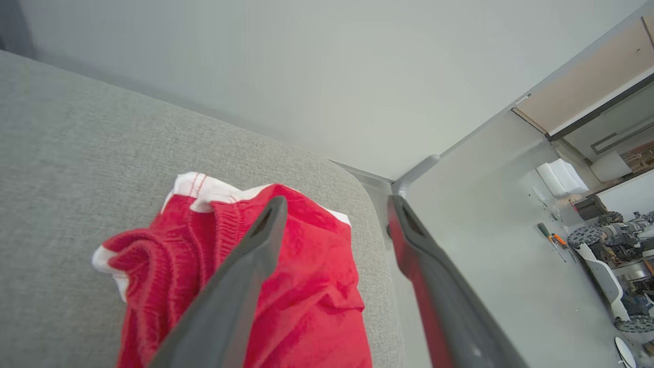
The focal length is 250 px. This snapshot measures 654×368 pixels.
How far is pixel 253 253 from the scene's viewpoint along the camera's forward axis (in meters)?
0.078

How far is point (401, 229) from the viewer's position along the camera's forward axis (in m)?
0.088

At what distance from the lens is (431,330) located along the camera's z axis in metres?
0.065

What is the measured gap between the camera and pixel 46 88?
0.208 metres

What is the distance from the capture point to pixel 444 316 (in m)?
0.061

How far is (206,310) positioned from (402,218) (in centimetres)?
6.8

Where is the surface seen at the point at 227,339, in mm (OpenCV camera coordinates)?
(-23, 36, 57)

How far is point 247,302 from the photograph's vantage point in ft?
0.226

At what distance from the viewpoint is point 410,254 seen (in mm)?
82

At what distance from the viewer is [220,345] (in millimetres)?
55

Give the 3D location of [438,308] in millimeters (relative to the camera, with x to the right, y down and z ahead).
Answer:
(29, 32, 63)

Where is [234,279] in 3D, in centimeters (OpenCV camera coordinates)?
(-2.5, 2.6, 6.9)

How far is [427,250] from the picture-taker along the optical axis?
0.078 meters
